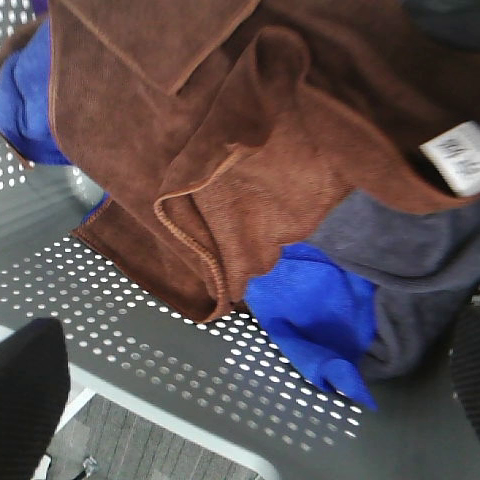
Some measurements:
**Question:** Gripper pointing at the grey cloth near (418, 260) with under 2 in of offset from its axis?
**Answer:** no

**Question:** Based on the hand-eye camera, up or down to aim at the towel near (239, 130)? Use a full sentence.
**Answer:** For pointing at the towel near (239, 130), the required shift in the wrist image is up.

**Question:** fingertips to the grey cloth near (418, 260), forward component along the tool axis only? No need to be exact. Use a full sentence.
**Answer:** The forward offset of the grey cloth near (418, 260) from the gripper's fingertips along the tool axis is 6 in.

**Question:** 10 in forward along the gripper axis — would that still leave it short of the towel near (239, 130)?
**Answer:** no

